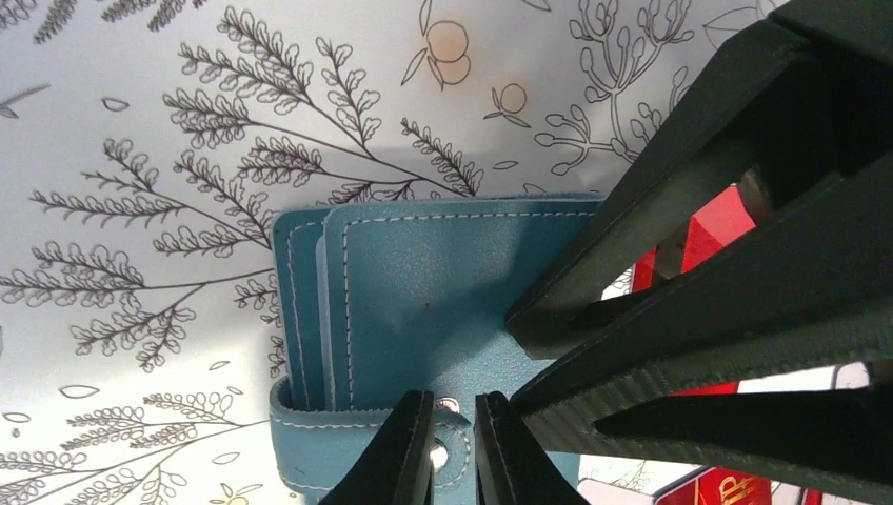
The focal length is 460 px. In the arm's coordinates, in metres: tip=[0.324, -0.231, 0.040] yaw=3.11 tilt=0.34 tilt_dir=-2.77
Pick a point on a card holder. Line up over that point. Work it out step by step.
Card holder: at (421, 295)
Going straight down, the gripper lands at: (439, 380)
Offset right in the picture ~ -0.004 m
Offset up in the picture ~ 0.022 m
Picture right, in the arm's axes = (cos(yaw), sin(yaw)) = (cos(3.11), sin(3.11)) = (-1.000, 0.032)
Picture up, in the arm's axes = (-sin(yaw), cos(yaw)) = (-0.032, -1.000)
Move = offset right * picture right + offset up * picture up = -0.004 * (-1.000, 0.032) + 0.022 * (-0.032, -1.000) = (0.003, -0.022) m
Goal = tip + move = (0.324, -0.231) + (0.003, -0.022) = (0.327, -0.253) m
Distance to move = sqrt(0.003**2 + (-0.022)**2) = 0.022 m
Lined up before the move (within 0.02 m)? 0.022 >= 0.02, so no
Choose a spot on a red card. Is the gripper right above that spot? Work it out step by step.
Red card: at (716, 226)
Going straight down, the gripper lands at: (439, 380)
Offset right in the picture ~ 0.093 m
Offset up in the picture ~ 0.025 m
Picture right, in the arm's axes = (cos(yaw), sin(yaw)) = (cos(3.11), sin(3.11)) = (-1.000, 0.032)
Picture up, in the arm's axes = (-sin(yaw), cos(yaw)) = (-0.032, -1.000)
Move = offset right * picture right + offset up * picture up = 0.093 * (-1.000, 0.032) + 0.025 * (-0.032, -1.000) = (-0.094, -0.022) m
Goal = tip + move = (0.324, -0.231) + (-0.094, -0.022) = (0.230, -0.253) m
Distance to move = sqrt((-0.094)**2 + (-0.022)**2) = 0.097 m
Lined up (within 0.02 m)? 0.097 >= 0.02, so no
